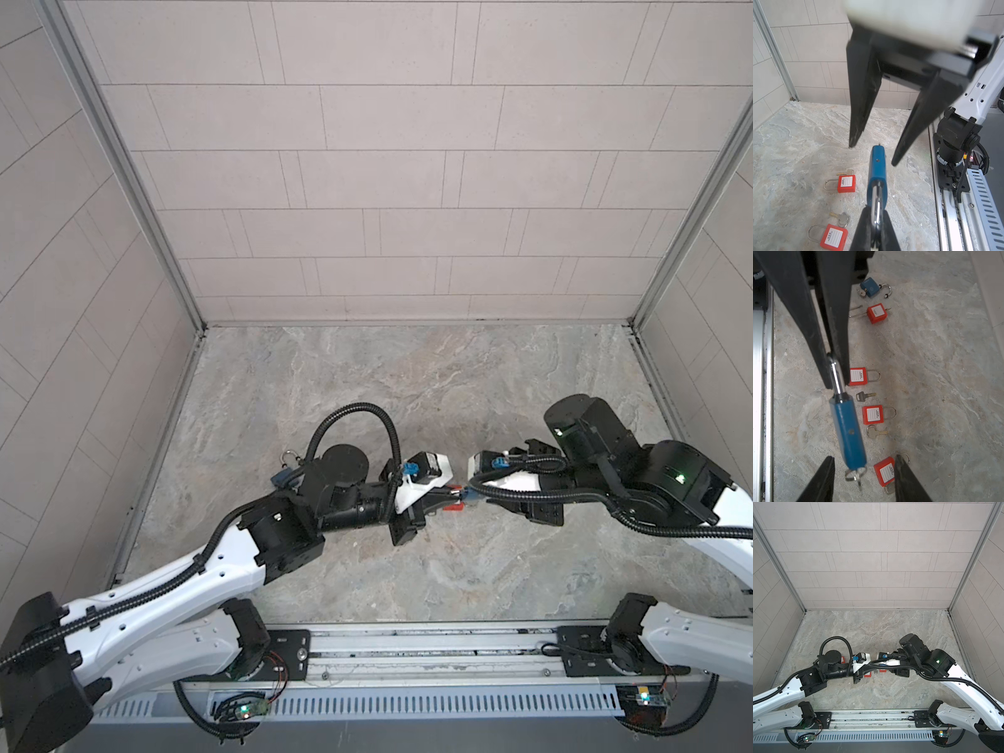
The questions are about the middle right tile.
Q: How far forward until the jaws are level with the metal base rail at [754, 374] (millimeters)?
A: 234 millimeters
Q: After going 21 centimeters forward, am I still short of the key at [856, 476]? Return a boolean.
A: false
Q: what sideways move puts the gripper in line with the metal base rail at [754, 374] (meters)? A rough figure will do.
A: 0.23 meters to the left
